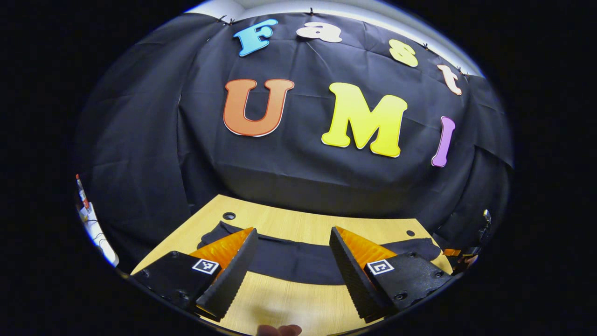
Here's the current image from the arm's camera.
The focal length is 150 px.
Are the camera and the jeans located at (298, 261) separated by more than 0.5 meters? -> no
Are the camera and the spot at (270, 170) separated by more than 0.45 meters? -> yes
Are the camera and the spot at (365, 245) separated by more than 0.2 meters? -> no
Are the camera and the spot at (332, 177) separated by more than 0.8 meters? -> no
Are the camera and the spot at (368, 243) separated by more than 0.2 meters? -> no
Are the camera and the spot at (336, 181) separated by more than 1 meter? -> no
